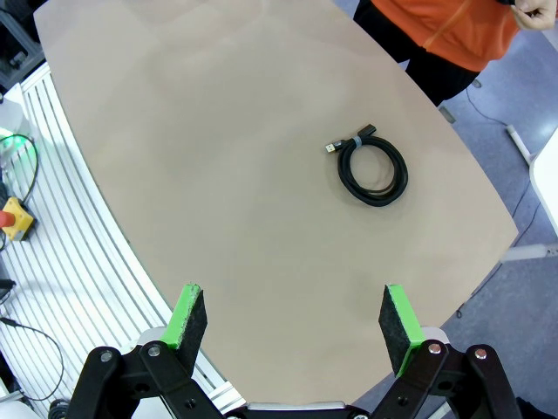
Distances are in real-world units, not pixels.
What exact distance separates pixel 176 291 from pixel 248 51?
0.45 m

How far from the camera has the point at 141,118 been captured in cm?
51.2

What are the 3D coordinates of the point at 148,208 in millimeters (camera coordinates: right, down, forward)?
(-214, -14, 486)

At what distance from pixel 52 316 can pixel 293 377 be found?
56.2cm

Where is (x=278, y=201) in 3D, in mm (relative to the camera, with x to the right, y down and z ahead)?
(-3, -25, 500)

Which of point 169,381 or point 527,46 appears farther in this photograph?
point 527,46

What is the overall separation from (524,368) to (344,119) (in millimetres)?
1871

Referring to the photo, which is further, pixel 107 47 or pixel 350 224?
pixel 107 47

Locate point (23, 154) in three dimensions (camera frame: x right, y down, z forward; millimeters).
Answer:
(-686, -165, 635)

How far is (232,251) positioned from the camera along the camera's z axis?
19.01 inches

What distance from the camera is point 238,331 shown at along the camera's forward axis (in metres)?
0.46

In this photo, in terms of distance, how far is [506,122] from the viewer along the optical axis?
1566mm

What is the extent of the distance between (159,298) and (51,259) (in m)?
0.29

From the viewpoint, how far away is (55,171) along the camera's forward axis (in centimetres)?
63.3

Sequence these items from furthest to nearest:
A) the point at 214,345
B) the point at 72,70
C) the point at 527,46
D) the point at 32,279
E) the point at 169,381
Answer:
the point at 527,46 → the point at 32,279 → the point at 72,70 → the point at 214,345 → the point at 169,381

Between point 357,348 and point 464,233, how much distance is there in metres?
0.28

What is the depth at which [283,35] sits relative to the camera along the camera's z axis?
557 mm

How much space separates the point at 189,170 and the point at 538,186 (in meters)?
0.76

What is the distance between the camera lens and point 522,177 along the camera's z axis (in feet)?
4.94

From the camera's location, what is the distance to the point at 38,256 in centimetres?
59.7

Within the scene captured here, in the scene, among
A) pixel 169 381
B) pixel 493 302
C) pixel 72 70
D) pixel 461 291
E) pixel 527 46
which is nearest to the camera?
pixel 169 381

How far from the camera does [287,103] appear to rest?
530 millimetres

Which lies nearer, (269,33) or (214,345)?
(214,345)
